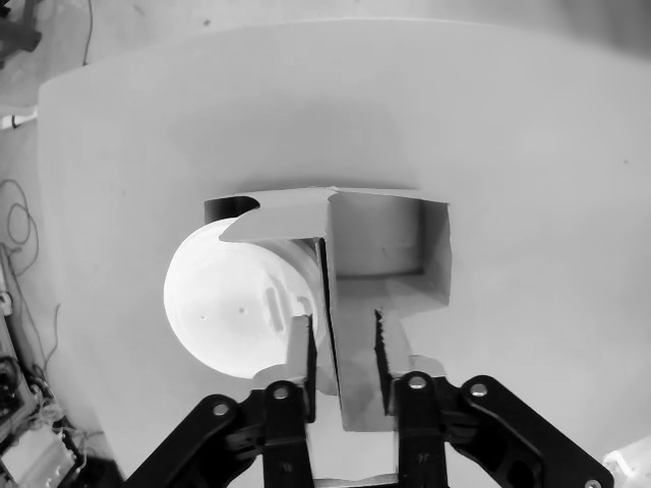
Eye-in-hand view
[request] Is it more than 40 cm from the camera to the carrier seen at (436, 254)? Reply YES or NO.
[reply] NO
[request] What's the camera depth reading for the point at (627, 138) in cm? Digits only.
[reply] 31.7
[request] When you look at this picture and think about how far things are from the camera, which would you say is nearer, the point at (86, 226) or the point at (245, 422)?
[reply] point at (245, 422)
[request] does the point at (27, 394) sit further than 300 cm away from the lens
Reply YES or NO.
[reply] NO
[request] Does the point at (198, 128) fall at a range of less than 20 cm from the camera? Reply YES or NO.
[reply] NO
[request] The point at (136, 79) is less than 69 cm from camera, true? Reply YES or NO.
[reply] YES
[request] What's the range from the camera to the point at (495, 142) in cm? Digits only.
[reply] 32.7
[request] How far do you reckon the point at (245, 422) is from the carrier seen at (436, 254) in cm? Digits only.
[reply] 25.2
